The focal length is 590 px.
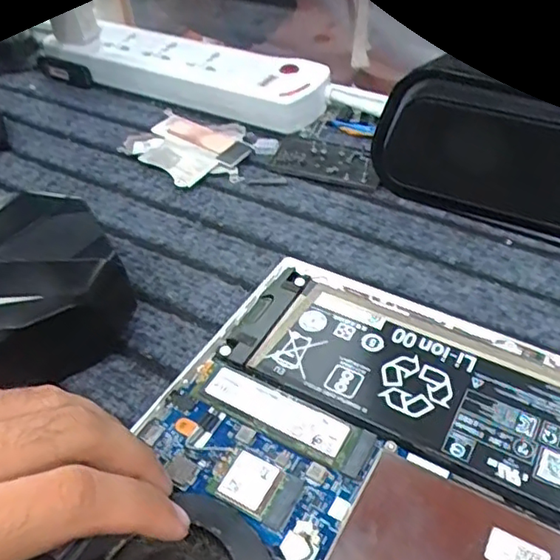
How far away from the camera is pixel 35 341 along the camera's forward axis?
28.2cm

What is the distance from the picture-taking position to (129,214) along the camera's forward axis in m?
0.390

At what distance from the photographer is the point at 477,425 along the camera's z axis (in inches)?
9.70

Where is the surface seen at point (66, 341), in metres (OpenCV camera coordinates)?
(-0.107, 0.031, 0.295)

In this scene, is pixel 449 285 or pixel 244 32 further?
pixel 244 32

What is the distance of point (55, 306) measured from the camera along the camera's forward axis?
277 millimetres

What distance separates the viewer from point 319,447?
245mm

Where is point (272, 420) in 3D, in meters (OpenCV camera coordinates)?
(-0.003, 0.060, 0.253)

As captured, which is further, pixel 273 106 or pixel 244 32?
pixel 244 32

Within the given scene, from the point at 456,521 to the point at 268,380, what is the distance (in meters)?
0.097

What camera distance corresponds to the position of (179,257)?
358 millimetres

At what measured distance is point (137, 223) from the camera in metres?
0.383

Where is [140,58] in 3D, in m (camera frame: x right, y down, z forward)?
(-0.116, -0.184, 0.490)

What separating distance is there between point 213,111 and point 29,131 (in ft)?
0.474

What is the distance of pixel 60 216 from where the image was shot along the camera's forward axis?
31.2cm

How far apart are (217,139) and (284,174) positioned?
60mm

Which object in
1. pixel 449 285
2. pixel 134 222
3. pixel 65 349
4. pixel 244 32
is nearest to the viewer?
pixel 65 349

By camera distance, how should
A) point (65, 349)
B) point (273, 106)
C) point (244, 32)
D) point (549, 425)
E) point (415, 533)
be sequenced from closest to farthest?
point (415, 533), point (549, 425), point (65, 349), point (273, 106), point (244, 32)

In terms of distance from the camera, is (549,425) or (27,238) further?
(27,238)

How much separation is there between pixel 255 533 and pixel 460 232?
222 mm

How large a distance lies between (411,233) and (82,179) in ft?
0.760

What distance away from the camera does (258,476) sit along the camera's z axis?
0.773 ft

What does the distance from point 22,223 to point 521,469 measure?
10.55 inches
